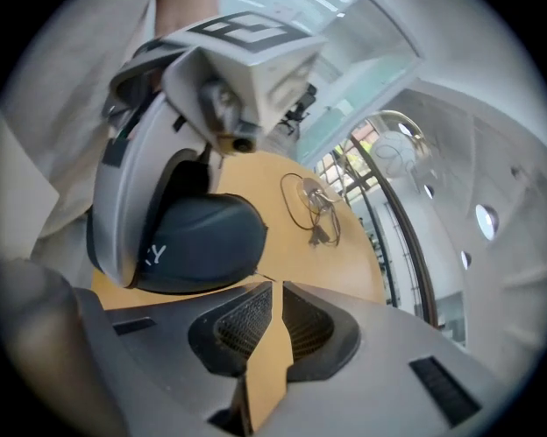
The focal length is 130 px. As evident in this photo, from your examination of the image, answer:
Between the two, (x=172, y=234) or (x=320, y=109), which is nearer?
(x=172, y=234)

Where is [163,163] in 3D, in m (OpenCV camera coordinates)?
(-0.069, -0.034, 0.066)

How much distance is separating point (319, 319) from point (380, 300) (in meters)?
0.70

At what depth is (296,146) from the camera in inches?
93.43

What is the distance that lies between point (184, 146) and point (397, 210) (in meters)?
1.13

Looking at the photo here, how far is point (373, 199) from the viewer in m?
4.79

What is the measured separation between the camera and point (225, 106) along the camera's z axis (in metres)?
0.08

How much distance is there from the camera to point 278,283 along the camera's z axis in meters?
0.26

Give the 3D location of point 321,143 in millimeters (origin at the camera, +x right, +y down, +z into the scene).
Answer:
(632, -1002, 1569)

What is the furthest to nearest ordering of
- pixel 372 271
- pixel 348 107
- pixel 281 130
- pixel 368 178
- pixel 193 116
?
pixel 281 130
pixel 348 107
pixel 368 178
pixel 372 271
pixel 193 116

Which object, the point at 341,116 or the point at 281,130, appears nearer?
the point at 341,116

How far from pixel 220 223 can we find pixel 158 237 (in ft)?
0.15

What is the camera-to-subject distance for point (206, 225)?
0.277 ft

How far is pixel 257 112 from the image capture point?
0.09 metres

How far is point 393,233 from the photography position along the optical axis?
4103mm

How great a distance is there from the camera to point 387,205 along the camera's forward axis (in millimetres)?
4682

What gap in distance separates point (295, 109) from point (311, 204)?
275.8cm

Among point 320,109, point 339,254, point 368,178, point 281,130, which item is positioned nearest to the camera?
point 339,254

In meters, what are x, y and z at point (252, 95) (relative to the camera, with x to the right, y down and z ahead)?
(-0.014, -0.082, 0.069)

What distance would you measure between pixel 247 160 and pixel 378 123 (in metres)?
4.94

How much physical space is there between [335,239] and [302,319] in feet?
1.44

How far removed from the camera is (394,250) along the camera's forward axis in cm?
382.2

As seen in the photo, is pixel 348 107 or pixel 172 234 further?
pixel 348 107
